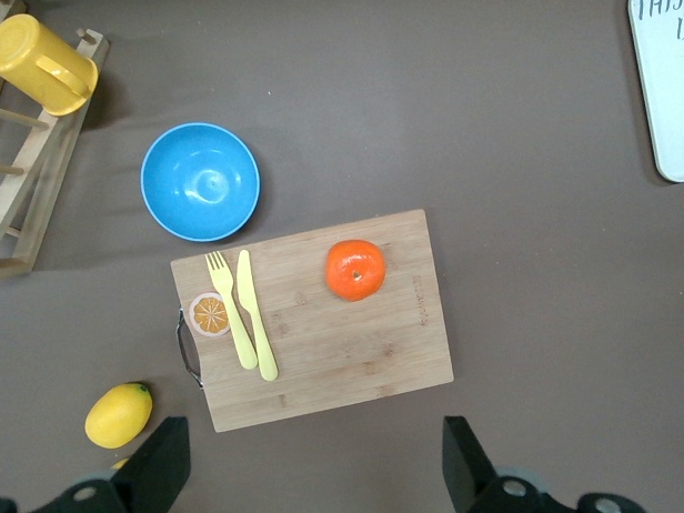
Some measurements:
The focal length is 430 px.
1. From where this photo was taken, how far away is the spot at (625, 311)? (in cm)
59.5 cm or so.
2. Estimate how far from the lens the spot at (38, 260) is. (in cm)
54.6 cm, roughly.
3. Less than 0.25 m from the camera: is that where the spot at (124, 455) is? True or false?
False
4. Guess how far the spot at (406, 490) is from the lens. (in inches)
It's 23.8 in away.
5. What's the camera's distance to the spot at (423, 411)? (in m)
That's 0.594 m.
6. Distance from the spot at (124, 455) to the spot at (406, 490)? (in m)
About 0.394 m.
